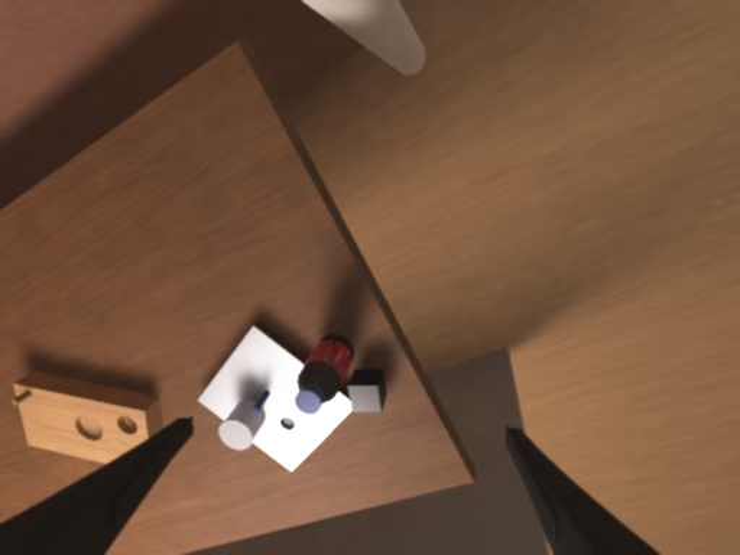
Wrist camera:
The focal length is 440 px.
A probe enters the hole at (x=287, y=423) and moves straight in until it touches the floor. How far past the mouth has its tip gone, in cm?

1.1 centimetres

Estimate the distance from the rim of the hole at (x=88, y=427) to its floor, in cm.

1.0 centimetres

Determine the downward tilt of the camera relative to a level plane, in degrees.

67 degrees

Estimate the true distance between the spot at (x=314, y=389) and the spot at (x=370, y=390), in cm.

9.1 centimetres

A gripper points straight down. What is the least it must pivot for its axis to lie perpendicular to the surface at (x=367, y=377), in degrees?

89 degrees

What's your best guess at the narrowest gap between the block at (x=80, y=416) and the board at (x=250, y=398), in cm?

7.6 centimetres

